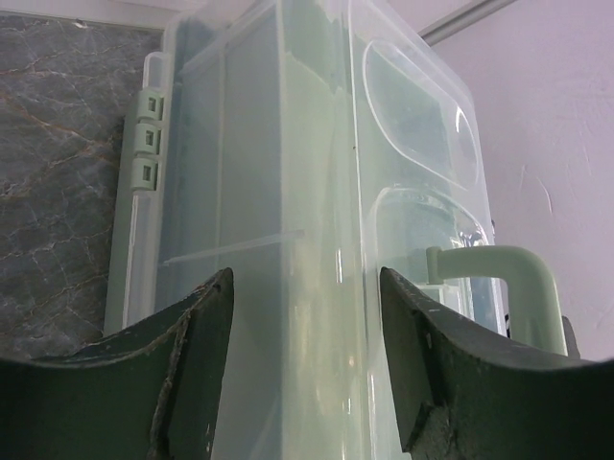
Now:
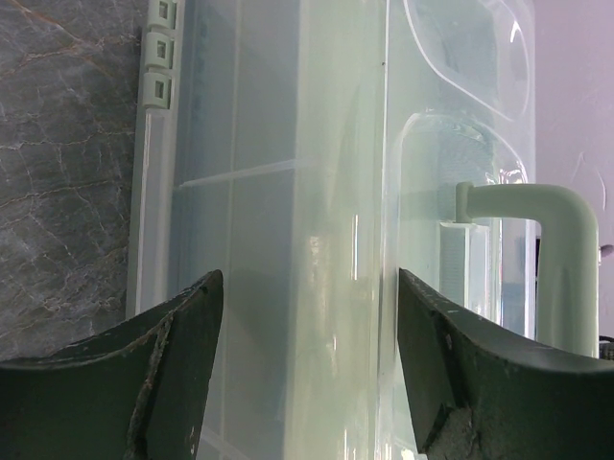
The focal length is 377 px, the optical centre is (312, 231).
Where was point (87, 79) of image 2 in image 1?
[102, 174]
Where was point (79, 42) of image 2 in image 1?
[91, 143]
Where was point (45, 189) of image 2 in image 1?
[78, 281]
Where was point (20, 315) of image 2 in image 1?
hidden
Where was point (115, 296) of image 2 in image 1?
hidden
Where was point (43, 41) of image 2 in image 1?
[62, 148]
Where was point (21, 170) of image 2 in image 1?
[56, 268]
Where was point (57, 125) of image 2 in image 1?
[81, 220]
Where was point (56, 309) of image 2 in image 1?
hidden
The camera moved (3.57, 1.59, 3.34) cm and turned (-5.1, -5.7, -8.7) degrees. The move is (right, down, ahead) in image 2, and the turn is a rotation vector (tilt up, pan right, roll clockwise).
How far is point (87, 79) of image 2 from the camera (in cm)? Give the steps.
In image 1: (102, 174)
Lens distortion: small
Corrected for the turn = (102, 174) rotated by (5.1, 5.7, 8.7) degrees = (158, 115)
Shift in x = 158 - 87 = 71 px
Pixels from centre = 158 - 312 = -154 px
Depth = (focal length × move right - pixels from centre × move ahead) / shift = (377 × 3.57 - (-154) × 3.34) / 71 = (1345.89 - (-514.36)) / 71 = 1860.25 / 71 = 26.2 cm
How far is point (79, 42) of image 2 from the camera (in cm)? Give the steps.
In image 1: (91, 143)
Lens distortion: small
Corrected for the turn = (91, 143) rotated by (5.1, 5.7, 8.7) degrees = (151, 83)
Shift in x = 151 - 79 = 72 px
Pixels from centre = 151 - 312 = -161 px
Depth = (focal length × move right - pixels from centre × move ahead) / shift = (377 × 3.57 - (-161) × 3.34) / 72 = (1345.89 - (-537.74)) / 72 = 1883.63 / 72 = 26.2 cm
